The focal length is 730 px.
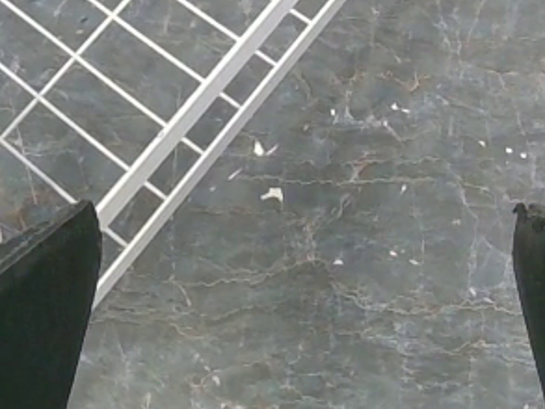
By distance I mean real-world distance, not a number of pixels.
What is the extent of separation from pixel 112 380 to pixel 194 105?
0.153 m

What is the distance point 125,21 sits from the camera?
392 mm

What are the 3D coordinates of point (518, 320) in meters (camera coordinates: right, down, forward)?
(0.113, 0.053, 0.333)

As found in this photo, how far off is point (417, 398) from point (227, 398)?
0.086m

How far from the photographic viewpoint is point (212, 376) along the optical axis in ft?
1.130

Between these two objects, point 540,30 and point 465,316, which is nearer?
point 465,316

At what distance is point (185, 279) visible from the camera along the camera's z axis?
0.357m

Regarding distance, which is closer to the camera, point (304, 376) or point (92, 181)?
point (304, 376)

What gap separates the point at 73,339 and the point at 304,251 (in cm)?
22.1

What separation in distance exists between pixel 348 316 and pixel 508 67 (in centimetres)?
15.1

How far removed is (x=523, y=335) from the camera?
332mm

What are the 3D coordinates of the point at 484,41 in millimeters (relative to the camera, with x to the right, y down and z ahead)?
(111, -85, 368)

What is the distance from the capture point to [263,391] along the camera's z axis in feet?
1.116

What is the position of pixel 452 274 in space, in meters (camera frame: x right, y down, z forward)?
(0.085, 0.033, 0.342)

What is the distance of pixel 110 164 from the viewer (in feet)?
1.236

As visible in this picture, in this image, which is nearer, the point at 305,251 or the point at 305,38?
the point at 305,38

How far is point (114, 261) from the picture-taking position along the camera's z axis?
362 mm

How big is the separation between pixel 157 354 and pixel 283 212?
89mm

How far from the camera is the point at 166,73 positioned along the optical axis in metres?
0.385

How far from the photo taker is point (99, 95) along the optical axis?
0.387m

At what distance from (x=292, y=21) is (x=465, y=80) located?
9.7 cm
